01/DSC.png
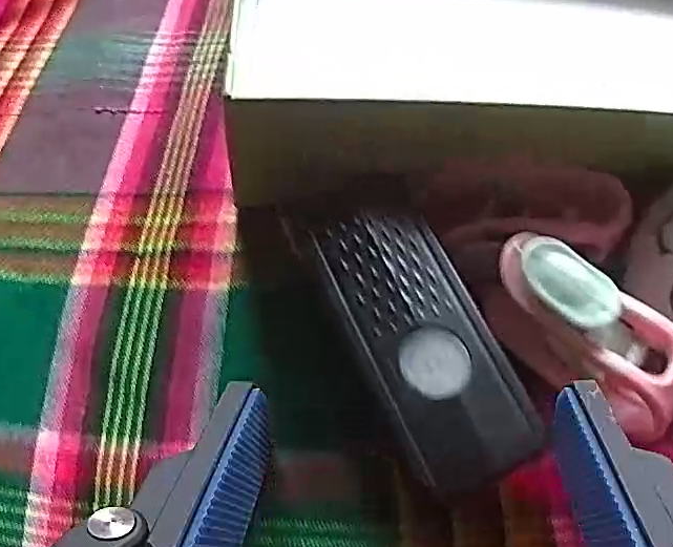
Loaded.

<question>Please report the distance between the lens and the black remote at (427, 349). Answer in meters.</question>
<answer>Somewhere near 0.115 m.</answer>
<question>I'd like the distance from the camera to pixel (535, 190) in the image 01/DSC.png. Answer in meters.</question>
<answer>Roughly 0.143 m from the viewpoint.</answer>
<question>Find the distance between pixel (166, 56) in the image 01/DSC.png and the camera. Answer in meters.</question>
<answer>Approximately 0.189 m.</answer>
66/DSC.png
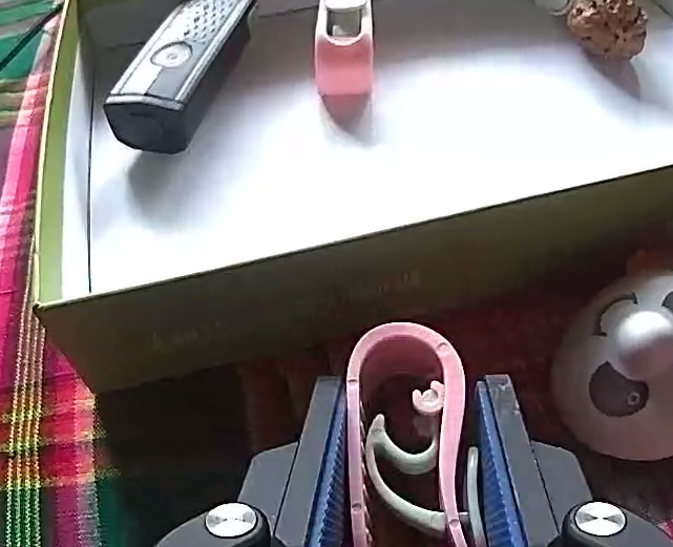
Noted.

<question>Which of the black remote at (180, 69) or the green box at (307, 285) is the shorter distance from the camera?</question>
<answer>The green box is closer to the camera.</answer>
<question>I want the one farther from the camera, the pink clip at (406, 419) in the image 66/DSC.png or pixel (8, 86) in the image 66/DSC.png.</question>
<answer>Pixel (8, 86) in the image 66/DSC.png, it's more distant.</answer>
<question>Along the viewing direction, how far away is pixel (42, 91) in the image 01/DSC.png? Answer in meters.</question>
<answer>About 0.180 m.</answer>
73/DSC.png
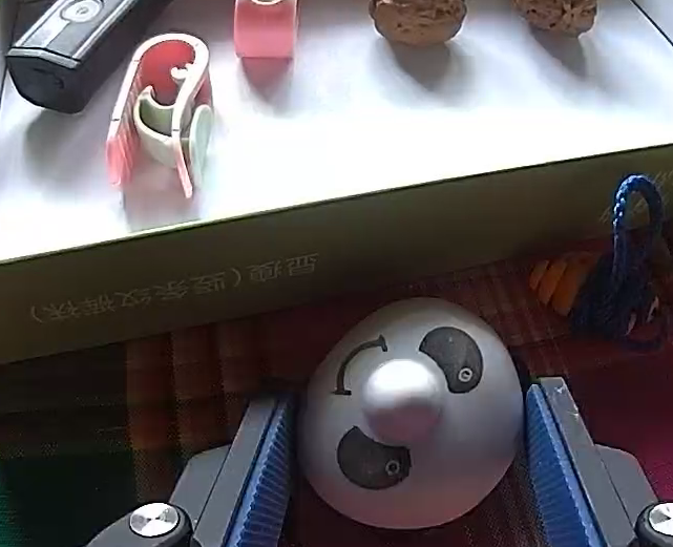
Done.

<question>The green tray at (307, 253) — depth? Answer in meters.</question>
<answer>I'd say 0.125 m.</answer>
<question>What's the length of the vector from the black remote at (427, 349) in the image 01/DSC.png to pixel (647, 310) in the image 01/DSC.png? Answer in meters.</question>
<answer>Estimated: 0.047 m.</answer>
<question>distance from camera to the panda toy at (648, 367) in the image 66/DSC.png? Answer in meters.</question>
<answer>Roughly 0.124 m from the viewpoint.</answer>
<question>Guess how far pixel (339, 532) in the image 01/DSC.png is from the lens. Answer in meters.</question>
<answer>Its depth is about 0.117 m.</answer>
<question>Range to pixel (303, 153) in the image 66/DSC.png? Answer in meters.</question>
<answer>Depth: 0.189 m.</answer>
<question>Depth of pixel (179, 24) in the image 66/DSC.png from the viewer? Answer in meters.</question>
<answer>It's roughly 0.194 m from the lens.</answer>
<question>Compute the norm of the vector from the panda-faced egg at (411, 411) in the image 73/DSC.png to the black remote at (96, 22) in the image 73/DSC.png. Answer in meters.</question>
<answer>Approximately 0.133 m.</answer>
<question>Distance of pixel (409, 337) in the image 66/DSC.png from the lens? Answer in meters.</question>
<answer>The camera is 0.120 m from pixel (409, 337) in the image 66/DSC.png.</answer>
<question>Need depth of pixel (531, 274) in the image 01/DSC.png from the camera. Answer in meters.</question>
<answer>It's roughly 0.122 m from the lens.</answer>
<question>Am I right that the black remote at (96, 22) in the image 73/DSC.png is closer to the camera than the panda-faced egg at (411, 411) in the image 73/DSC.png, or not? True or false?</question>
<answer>False.</answer>
